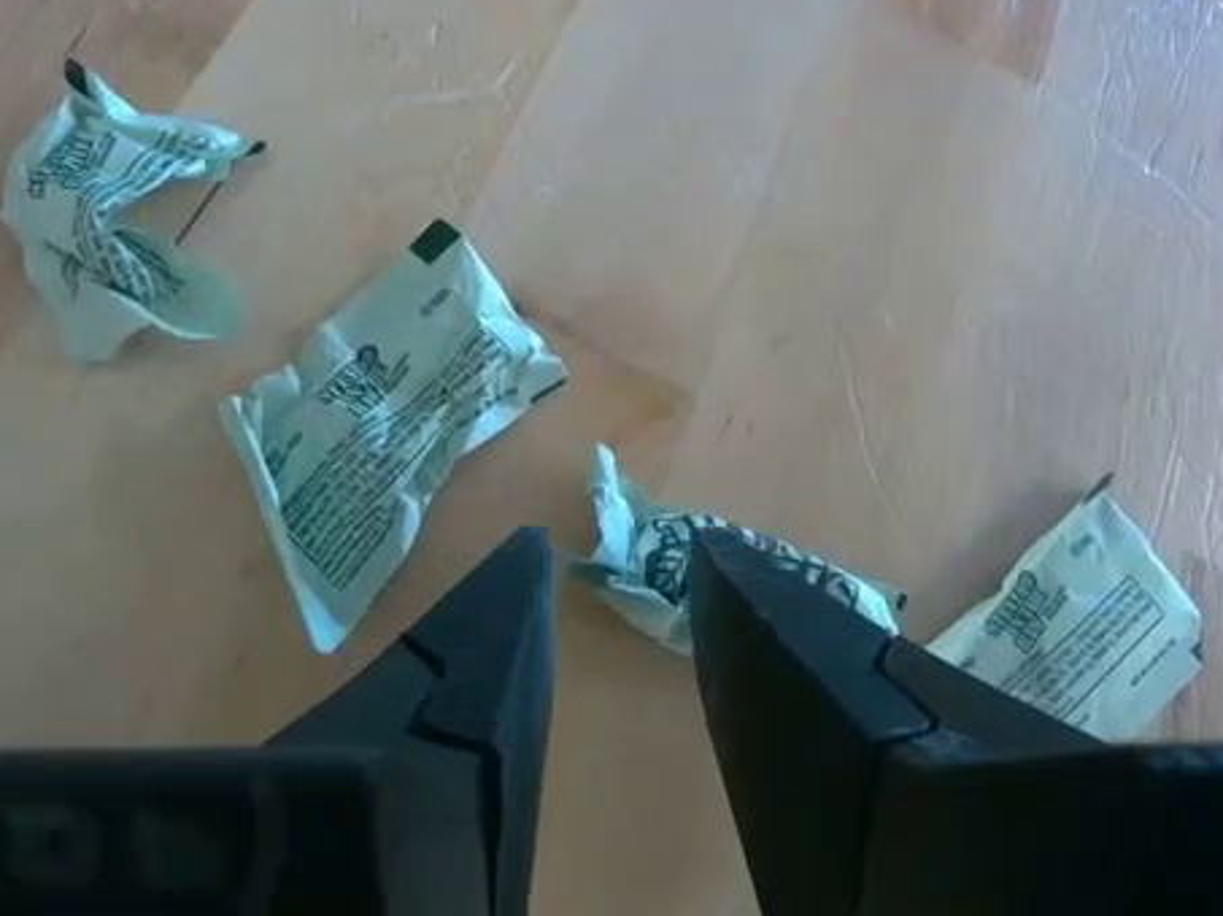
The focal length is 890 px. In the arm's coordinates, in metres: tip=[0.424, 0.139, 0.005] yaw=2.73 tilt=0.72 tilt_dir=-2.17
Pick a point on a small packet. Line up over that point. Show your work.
Small packet: at (1081, 641)
Where the gripper would land: (627, 584)
Error right in the image: about 0.073 m
Error up in the image: about -0.005 m
Image right, in the arm's axes = (cos(yaw), sin(yaw)) = (cos(2.73), sin(2.73)) = (-0.916, 0.400)
Image up, in the arm's axes = (-sin(yaw), cos(yaw)) = (-0.400, -0.916)
Move = error right * image right + error up * image up = 0.073 * (-0.916, 0.400) + (-0.005) * (-0.400, -0.916) = (-0.065, 0.034) m
Target = tip + move = (0.424, 0.139) + (-0.065, 0.034) = (0.359, 0.173) m
Length of the move = sqrt((-0.065)^2 + 0.034^2) = 0.073 m
Lined up before moving (within 0.02 m)? 0.073 >= 0.02, so no
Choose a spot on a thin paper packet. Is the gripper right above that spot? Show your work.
Thin paper packet: at (427, 366)
Where the gripper would land: (627, 584)
Error right in the image: about -0.027 m
Error up in the image: about 0.030 m
Image right, in the arm's axes = (cos(yaw), sin(yaw)) = (cos(2.73), sin(2.73)) = (-0.916, 0.400)
Image up, in the arm's axes = (-sin(yaw), cos(yaw)) = (-0.400, -0.916)
Move = error right * image right + error up * image up = -0.027 * (-0.916, 0.400) + 0.030 * (-0.400, -0.916) = (0.013, -0.038) m
Target = tip + move = (0.424, 0.139) + (0.013, -0.038) = (0.437, 0.101) m
Length of the move = sqrt(0.013^2 + (-0.038)^2) = 0.040 m
Lined up (within 0.02 m)? 0.040 >= 0.02, so no
